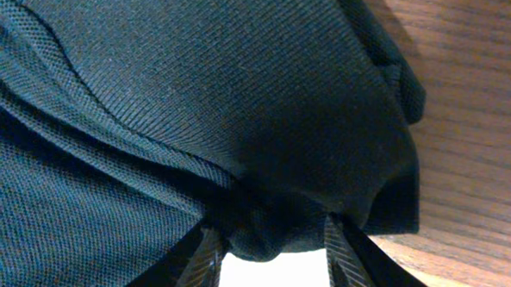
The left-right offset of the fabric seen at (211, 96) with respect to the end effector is 1.8 cm left.
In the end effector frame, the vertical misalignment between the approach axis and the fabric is 4.6 cm up.
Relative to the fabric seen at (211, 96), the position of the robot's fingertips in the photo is lower.
